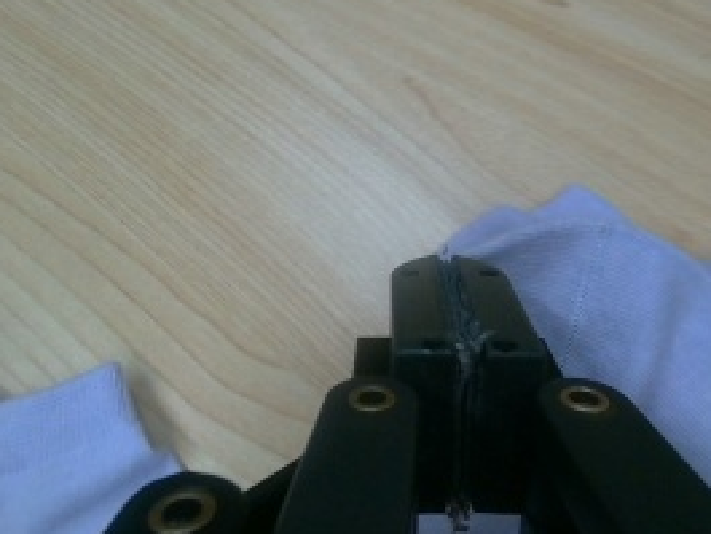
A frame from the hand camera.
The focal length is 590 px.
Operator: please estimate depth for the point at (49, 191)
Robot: 18.6 centimeters
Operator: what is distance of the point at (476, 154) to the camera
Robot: 17.6 centimeters
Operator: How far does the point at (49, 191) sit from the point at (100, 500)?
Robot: 9.8 centimeters
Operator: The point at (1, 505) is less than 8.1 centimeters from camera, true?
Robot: no
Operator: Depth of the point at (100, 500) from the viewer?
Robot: 13.8 centimeters
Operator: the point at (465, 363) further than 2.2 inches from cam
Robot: yes
